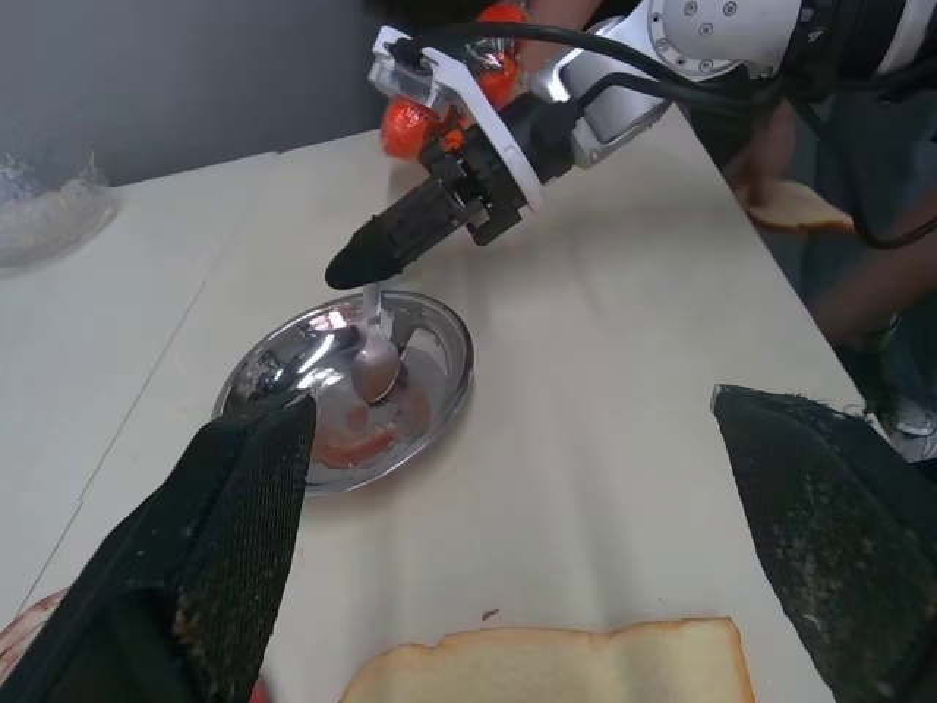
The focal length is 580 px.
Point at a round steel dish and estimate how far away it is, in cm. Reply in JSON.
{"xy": [311, 352], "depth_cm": 33.4}
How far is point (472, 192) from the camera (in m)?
0.300
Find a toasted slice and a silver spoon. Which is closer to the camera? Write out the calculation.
Toasted slice: at (688, 659), depth ≈ 17.9 cm
Silver spoon: at (375, 365), depth ≈ 32.1 cm
Comparison: 17.9 < 32.1
Answer: toasted slice
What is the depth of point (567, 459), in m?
0.257
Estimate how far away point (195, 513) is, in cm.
6.1
